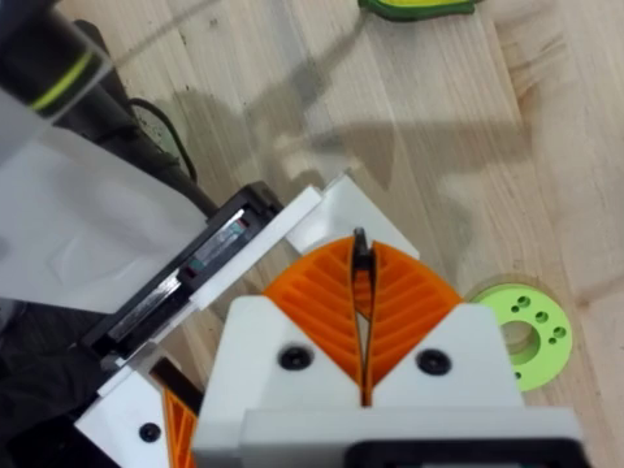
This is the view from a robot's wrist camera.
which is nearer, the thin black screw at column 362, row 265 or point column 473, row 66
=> the thin black screw at column 362, row 265
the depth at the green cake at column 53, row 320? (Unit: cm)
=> I can't see the green cake here.
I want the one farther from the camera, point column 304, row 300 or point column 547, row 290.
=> The farther one is point column 547, row 290.
